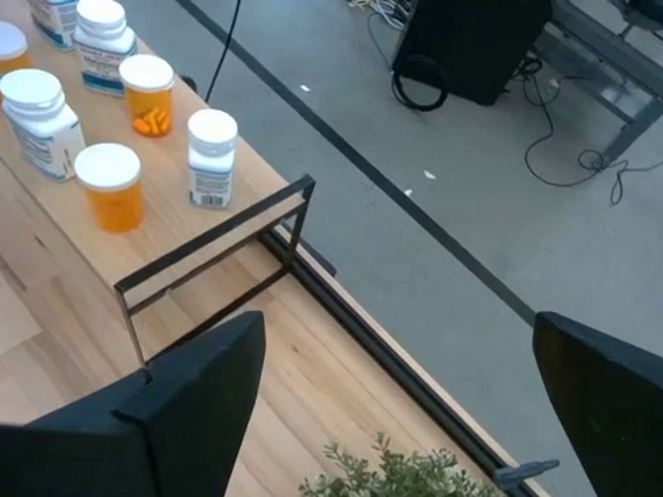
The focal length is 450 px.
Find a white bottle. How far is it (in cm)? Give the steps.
Pixel: (44, 123)
Edges: (17, 135), (72, 110)
Apparent span = √((72 - 17)² + (135 - 110)²) = 60 px
Real span ≈ 4.7 cm
Distance from the camera = focal length · real span / apparent span = 450 · 4.7 / 60 = 35.2 cm
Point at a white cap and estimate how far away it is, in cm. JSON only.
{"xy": [107, 160], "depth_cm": 34.5}
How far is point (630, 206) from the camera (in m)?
2.419
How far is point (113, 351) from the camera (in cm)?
47.1
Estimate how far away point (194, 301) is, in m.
0.528
